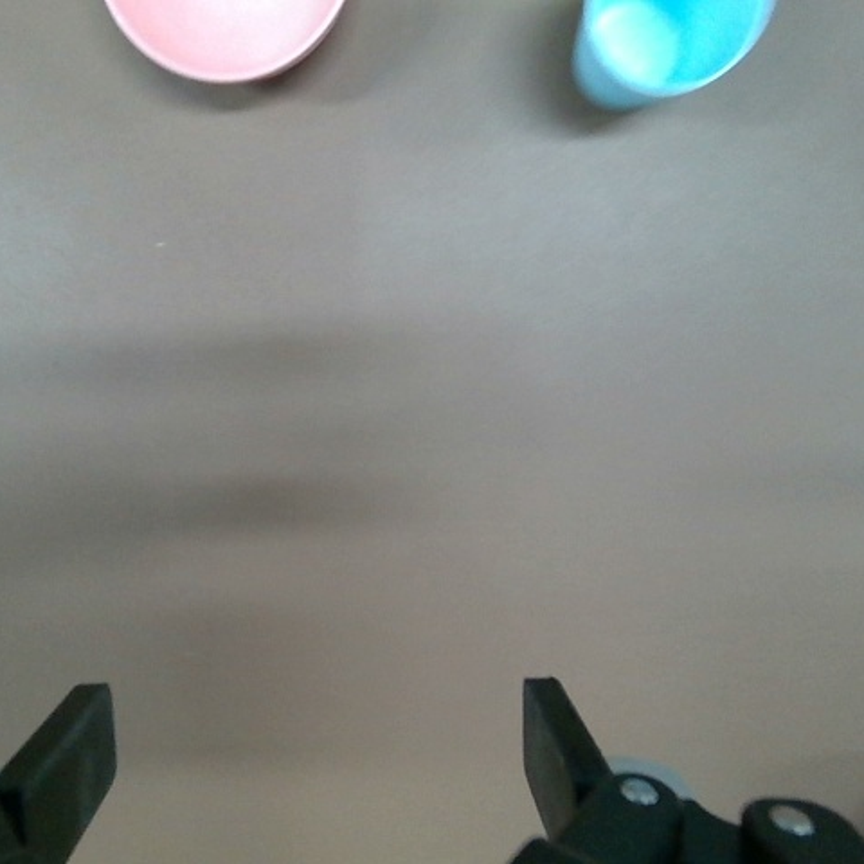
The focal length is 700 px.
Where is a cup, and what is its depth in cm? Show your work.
Pixel: (645, 53)
Endpoints: (575, 54), (744, 54)
Span in pixels = 744 - 575 = 169 px
Actual span ~ 8.1 cm
Depth = focal length * actual span / span in pixels = 700 * 8.1 / 169 = 33.6 cm
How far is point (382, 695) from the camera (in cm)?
48.0
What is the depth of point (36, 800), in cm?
11.5
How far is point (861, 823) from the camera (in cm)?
47.6
